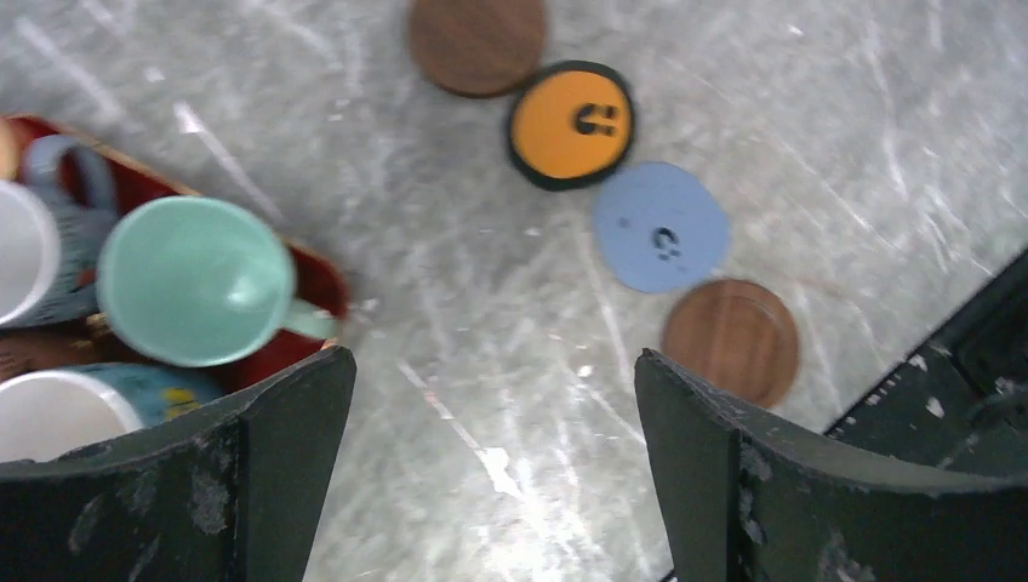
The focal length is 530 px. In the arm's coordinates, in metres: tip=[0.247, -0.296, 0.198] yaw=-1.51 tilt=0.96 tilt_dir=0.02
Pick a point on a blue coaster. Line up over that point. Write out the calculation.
Blue coaster: pixel (658, 217)
Spot straight below the gripper: (486, 343)
Error right in the picture: about 0.110 m
Error up in the picture: about 0.081 m
Picture right, in the arm's axes = (cos(yaw), sin(yaw)) = (cos(-1.51), sin(-1.51)) = (0.061, -0.998)
Picture up, in the arm's axes = (-sin(yaw), cos(yaw)) = (0.998, 0.061)
Move = error right * picture right + error up * picture up = 0.110 * (0.061, -0.998) + 0.081 * (0.998, 0.061) = (0.088, -0.105) m
Target = tip + move = (0.247, -0.296) + (0.088, -0.105) = (0.335, -0.401) m
Distance to move = sqrt(0.088^2 + (-0.105)^2) = 0.137 m
Lined up already (within 0.02 m)? 0.137 >= 0.02, so no
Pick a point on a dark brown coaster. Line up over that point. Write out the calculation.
Dark brown coaster: pixel (730, 332)
Spot straight below the gripper: (486, 343)
Error right in the picture: about 0.157 m
Error up in the picture: about 0.008 m
Picture right, in the arm's axes = (cos(yaw), sin(yaw)) = (cos(-1.51), sin(-1.51)) = (0.061, -0.998)
Picture up, in the arm's axes = (-sin(yaw), cos(yaw)) = (0.998, 0.061)
Move = error right * picture right + error up * picture up = 0.157 * (0.061, -0.998) + 0.008 * (0.998, 0.061) = (0.018, -0.156) m
Target = tip + move = (0.247, -0.296) + (0.018, -0.156) = (0.265, -0.452) m
Distance to move = sqrt(0.018^2 + (-0.156)^2) = 0.157 m
Lined up already (within 0.02 m)? 0.157 >= 0.02, so no
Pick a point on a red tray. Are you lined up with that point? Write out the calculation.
Red tray: pixel (144, 187)
Spot straight below the gripper: (486, 343)
Error right in the picture: about -0.213 m
Error up in the picture: about 0.093 m
Picture right, in the arm's axes = (cos(yaw), sin(yaw)) = (cos(-1.51), sin(-1.51)) = (0.061, -0.998)
Picture up, in the arm's axes = (-sin(yaw), cos(yaw)) = (0.998, 0.061)
Move = error right * picture right + error up * picture up = -0.213 * (0.061, -0.998) + 0.093 * (0.998, 0.061) = (0.080, 0.218) m
Target = tip + move = (0.247, -0.296) + (0.080, 0.218) = (0.327, -0.078) m
Distance to move = sqrt(0.080^2 + 0.218^2) = 0.232 m
Lined up (within 0.02 m)? 0.232 >= 0.02, so no
